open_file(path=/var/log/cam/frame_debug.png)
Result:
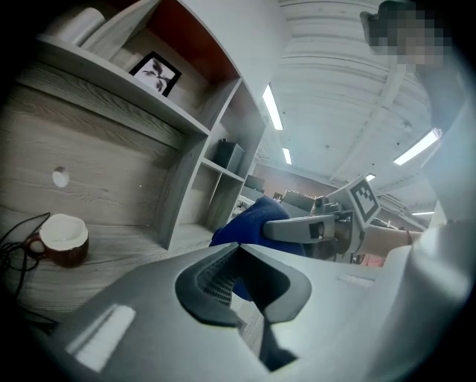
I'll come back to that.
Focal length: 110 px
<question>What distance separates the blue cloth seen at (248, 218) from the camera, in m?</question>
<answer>The depth at the blue cloth seen at (248, 218) is 0.159 metres.</answer>
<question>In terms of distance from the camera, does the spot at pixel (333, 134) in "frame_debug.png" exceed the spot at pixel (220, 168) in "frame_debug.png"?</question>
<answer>yes</answer>
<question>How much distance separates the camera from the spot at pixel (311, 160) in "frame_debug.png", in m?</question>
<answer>The spot at pixel (311, 160) in "frame_debug.png" lies at roughly 3.681 metres from the camera.</answer>
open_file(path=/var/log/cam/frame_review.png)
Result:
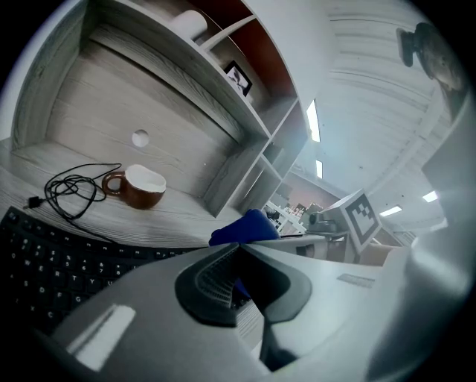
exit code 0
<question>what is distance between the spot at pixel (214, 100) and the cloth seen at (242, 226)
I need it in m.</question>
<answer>The spot at pixel (214, 100) and the cloth seen at (242, 226) sit about 0.365 metres from each other.</answer>
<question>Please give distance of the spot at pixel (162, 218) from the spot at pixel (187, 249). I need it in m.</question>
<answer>Going straight from the spot at pixel (162, 218) to the spot at pixel (187, 249) covers 0.106 metres.</answer>
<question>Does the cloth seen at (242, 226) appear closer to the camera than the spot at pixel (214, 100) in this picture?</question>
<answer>yes</answer>
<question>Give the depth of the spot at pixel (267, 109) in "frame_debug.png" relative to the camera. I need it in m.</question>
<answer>The camera is separated from the spot at pixel (267, 109) in "frame_debug.png" by 1.805 metres.</answer>
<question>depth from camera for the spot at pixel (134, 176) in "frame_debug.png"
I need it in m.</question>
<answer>The spot at pixel (134, 176) in "frame_debug.png" has a depth from the camera of 0.252 metres.</answer>
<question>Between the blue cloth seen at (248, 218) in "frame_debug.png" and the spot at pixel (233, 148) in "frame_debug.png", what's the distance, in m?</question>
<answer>The distance from the blue cloth seen at (248, 218) in "frame_debug.png" to the spot at pixel (233, 148) in "frame_debug.png" is 0.337 metres.</answer>
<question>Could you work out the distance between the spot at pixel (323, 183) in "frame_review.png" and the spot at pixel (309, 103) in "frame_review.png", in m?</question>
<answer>The actual distance between the spot at pixel (323, 183) in "frame_review.png" and the spot at pixel (309, 103) in "frame_review.png" is close to 4.897 metres.</answer>
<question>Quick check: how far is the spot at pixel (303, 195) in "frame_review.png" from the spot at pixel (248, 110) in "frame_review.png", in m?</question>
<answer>A straight line from the spot at pixel (303, 195) in "frame_review.png" to the spot at pixel (248, 110) in "frame_review.png" would be 5.536 metres long.</answer>
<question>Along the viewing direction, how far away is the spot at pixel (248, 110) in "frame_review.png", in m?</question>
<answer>The spot at pixel (248, 110) in "frame_review.png" lies at roughly 0.261 metres from the camera.</answer>
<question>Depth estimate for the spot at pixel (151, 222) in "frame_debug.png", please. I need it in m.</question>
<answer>The spot at pixel (151, 222) in "frame_debug.png" lies at roughly 0.328 metres from the camera.</answer>
